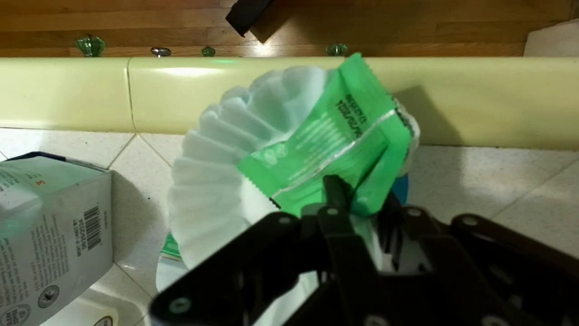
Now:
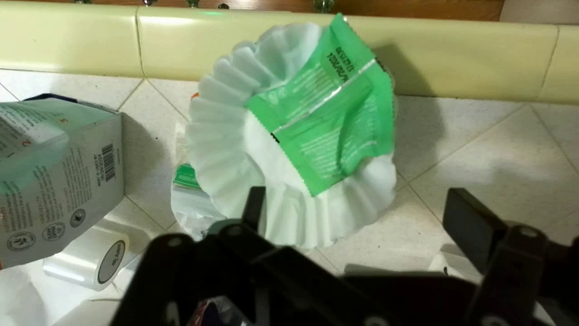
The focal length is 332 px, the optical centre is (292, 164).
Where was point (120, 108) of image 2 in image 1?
[110, 166]
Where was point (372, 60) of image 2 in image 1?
[390, 111]
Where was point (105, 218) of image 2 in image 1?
[91, 289]
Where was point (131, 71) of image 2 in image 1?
[122, 126]
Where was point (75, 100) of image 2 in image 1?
[63, 158]
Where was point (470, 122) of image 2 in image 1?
[518, 177]
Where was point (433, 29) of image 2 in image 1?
[463, 69]
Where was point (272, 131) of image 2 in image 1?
[271, 195]
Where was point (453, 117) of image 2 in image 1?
[496, 170]
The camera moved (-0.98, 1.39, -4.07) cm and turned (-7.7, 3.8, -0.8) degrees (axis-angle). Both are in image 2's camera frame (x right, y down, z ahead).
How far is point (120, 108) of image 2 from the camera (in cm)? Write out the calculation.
Same point in image 1: (110, 166)
Lens distortion: small
With the camera's turn undone = (110, 166) rotated by (7.7, -3.8, 0.8) degrees = (79, 117)
Shift in x = 79 - 120 = -41 px
Pixels from centre = 79 - 292 = -213 px
Depth = (focal length × move right - pixels from centre × move ahead) / shift = (332 × (-0.98) - (-213) × (-4.07)) / (-41) = (-325.36 - 866.91) / (-41) = -1192.27 / (-41) = 29.1 cm
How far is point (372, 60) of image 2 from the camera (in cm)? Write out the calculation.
Same point in image 1: (390, 111)
Lens distortion: small
With the camera's turn undone = (390, 111) rotated by (7.7, -3.8, 0.8) degrees = (370, 67)
Shift in y = 67 - 60 = 7 px, too small to triangulate
Depth by eye ≈ 18.3 cm
